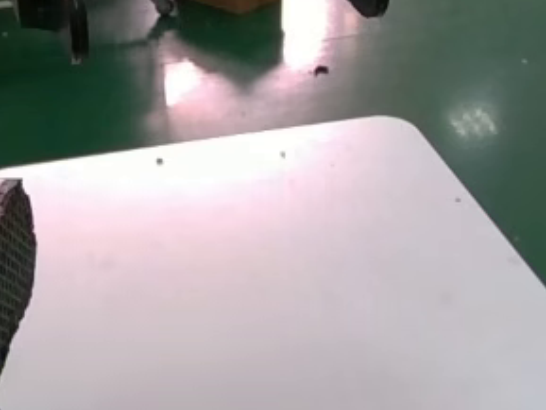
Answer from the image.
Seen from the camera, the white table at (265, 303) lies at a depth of 81.1 cm.
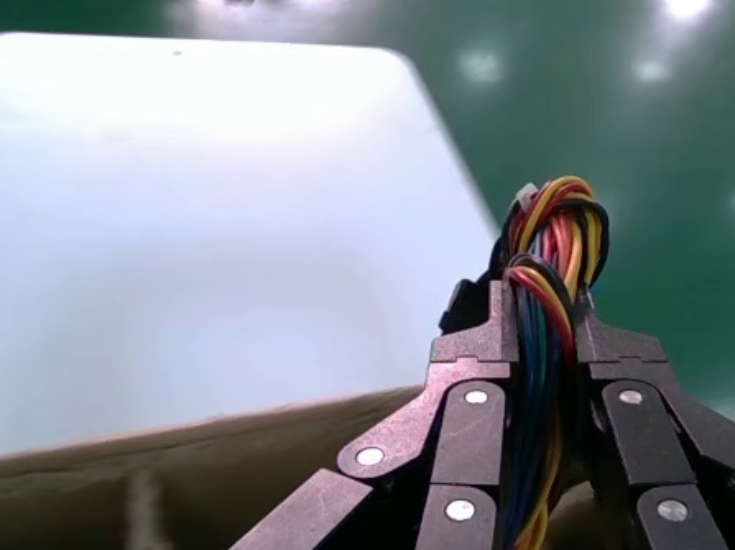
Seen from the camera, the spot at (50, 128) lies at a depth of 90.3 cm.
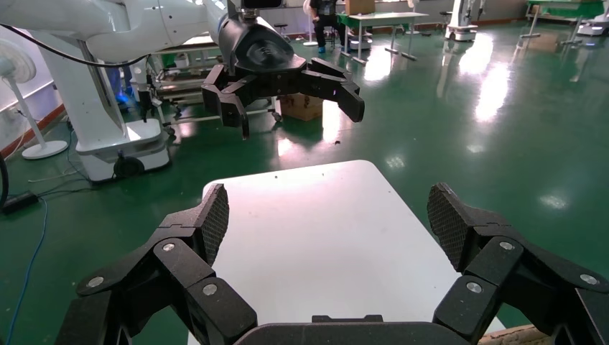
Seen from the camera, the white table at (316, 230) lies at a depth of 80.4 cm.
